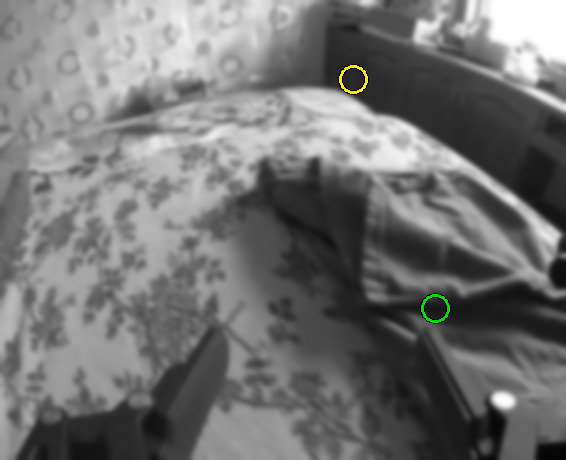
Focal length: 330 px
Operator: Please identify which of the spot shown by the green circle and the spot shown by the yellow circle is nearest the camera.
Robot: spot shown by the green circle
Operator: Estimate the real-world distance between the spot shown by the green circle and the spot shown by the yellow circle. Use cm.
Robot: 188.3
